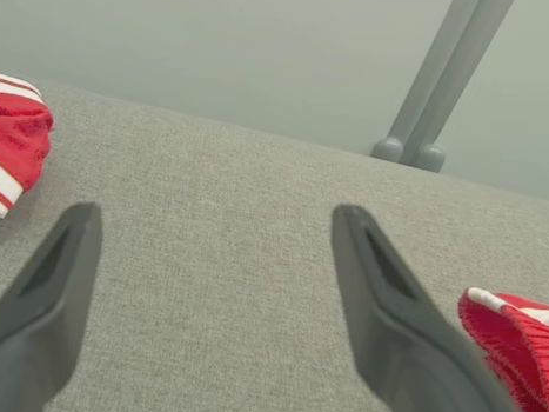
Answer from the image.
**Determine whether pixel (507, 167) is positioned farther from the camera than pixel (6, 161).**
yes

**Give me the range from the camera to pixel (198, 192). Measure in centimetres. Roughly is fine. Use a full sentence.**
The camera is separated from pixel (198, 192) by 33 centimetres.

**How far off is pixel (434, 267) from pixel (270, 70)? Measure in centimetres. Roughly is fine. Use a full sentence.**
The estimated distance from pixel (434, 267) to pixel (270, 70) is 41 centimetres.

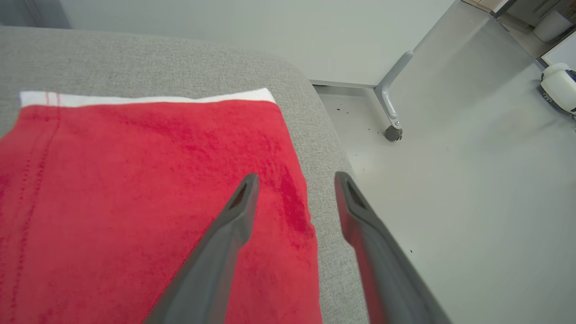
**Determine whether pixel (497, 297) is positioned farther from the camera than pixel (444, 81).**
no

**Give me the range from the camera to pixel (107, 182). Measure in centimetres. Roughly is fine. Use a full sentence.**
The camera is separated from pixel (107, 182) by 13 centimetres.

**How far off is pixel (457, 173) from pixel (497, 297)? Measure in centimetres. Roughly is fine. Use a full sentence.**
The estimated distance from pixel (457, 173) to pixel (497, 297) is 43 centimetres.

